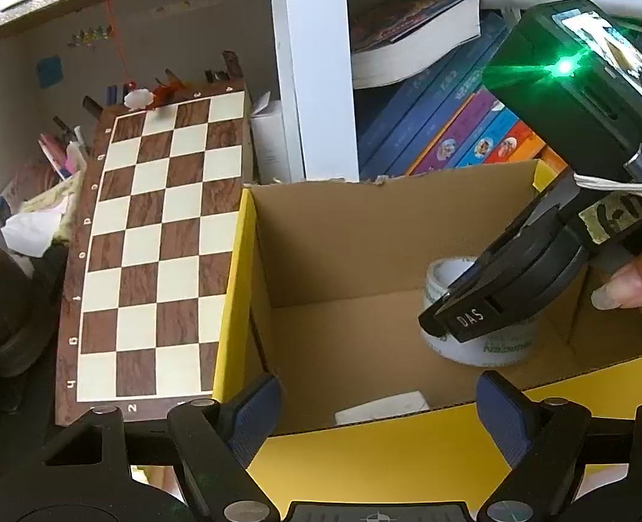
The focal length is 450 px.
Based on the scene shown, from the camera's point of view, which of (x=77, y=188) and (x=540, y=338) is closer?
(x=540, y=338)

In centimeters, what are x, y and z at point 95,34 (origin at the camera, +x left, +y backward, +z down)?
(32.3, -51.0, -31.1)

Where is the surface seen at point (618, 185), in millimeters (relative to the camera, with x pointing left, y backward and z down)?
(-85, -107, -23)

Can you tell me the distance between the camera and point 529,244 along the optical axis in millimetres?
140

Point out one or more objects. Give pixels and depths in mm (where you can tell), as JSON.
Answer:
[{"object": "chessboard", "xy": [157, 247], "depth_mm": 310}, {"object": "white block", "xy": [385, 406]}, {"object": "white shelf post", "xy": [314, 18], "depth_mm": 265}, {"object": "tape roll", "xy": [499, 345]}]

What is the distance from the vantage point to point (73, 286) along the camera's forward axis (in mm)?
302

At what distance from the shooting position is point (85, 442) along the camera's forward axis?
3.26 inches

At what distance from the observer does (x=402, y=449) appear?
0.165 m

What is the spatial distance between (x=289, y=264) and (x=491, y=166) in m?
0.179

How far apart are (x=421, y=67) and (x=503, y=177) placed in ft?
0.363

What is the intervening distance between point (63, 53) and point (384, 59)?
48.5cm

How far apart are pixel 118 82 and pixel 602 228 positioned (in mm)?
617

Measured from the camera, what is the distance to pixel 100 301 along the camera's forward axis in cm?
29.4

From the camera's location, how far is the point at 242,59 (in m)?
0.551

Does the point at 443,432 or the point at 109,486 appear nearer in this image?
the point at 109,486

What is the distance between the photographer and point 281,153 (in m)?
0.401

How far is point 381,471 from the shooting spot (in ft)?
0.571

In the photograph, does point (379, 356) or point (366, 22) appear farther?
point (366, 22)
